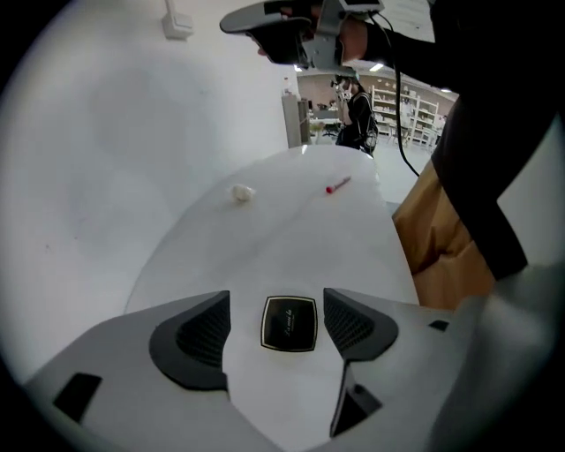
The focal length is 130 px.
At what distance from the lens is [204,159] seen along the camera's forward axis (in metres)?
0.396

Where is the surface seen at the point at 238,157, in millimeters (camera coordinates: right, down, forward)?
(-193, -324, 570)

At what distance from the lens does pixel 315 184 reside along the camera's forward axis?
35.8cm

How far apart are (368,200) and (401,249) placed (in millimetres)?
139

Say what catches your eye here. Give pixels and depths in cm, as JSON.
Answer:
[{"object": "white table", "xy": [290, 237], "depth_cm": 25.1}, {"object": "black square compact", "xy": [289, 325], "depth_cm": 12.7}, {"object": "thin red stick", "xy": [334, 188], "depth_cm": 32.6}]

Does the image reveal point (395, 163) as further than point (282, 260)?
Yes

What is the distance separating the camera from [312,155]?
1.674 ft

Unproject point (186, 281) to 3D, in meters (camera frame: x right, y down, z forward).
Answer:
(-0.182, 0.107, 0.219)

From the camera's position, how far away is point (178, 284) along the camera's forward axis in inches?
8.45

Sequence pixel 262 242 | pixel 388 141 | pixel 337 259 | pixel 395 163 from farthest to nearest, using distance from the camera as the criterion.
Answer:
1. pixel 388 141
2. pixel 395 163
3. pixel 262 242
4. pixel 337 259

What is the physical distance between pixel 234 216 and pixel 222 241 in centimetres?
7.4

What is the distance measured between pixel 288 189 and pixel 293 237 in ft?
0.550

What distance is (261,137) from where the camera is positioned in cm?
72.7

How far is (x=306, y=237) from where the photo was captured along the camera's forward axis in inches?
9.71

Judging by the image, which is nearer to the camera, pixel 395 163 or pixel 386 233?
pixel 386 233

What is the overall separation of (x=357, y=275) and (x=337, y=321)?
0.142 m

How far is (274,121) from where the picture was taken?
84.6 centimetres
